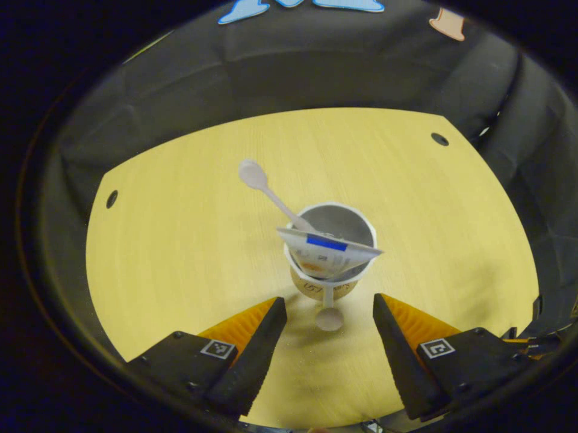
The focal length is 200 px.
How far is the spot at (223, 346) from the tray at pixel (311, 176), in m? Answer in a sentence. I can't find the tray in this picture.
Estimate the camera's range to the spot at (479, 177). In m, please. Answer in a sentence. It's about 0.273 metres away.
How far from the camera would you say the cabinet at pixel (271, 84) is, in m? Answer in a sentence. This photo doesn't show any cabinet.
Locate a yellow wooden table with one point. (180, 240)
